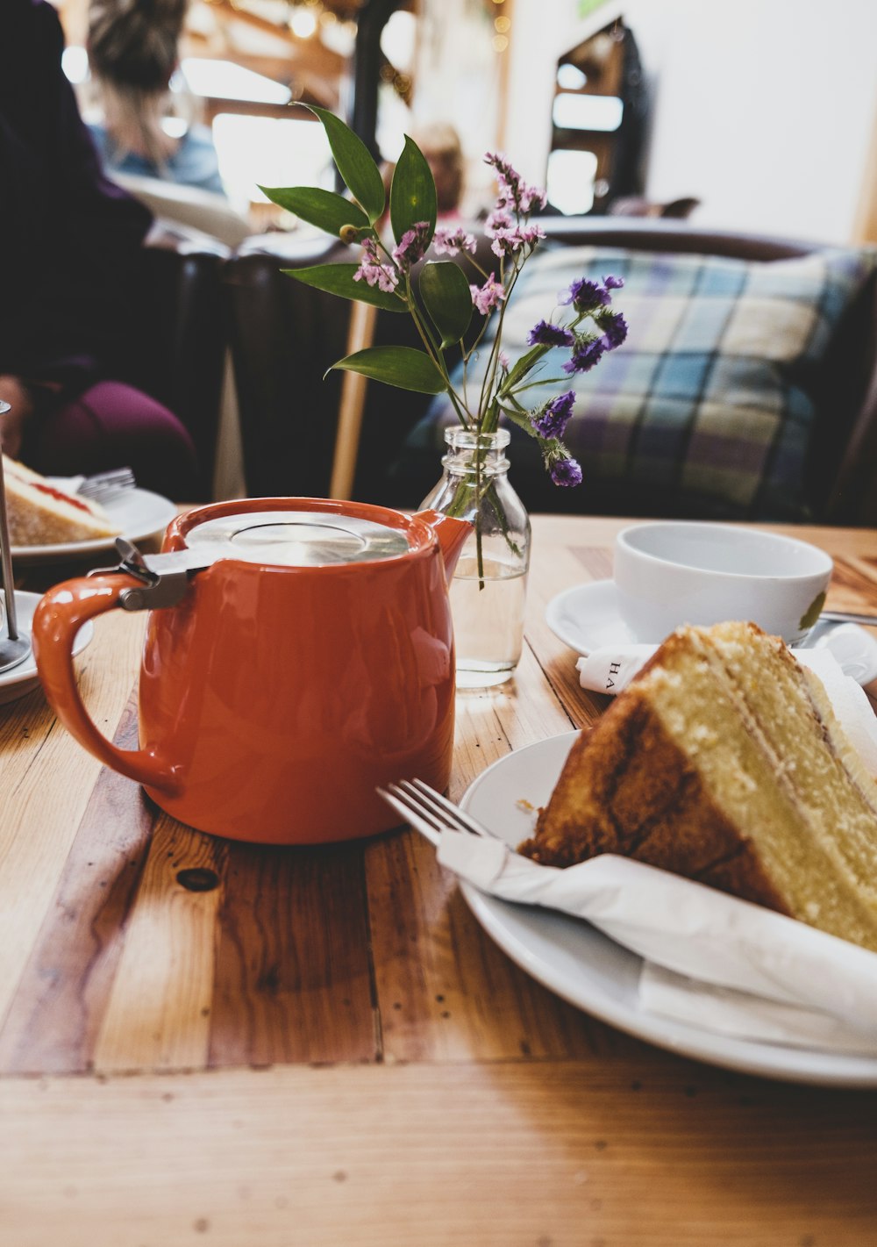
- object width the orange teapot (inches): 5.1
- length estimate for the teapot lid at (295,539) (inches): 3.4
- the white ceramic cup longest dimension (inches): 4.4
- the glass vase at (485,555) tip-to-tip length (inches): 5.1
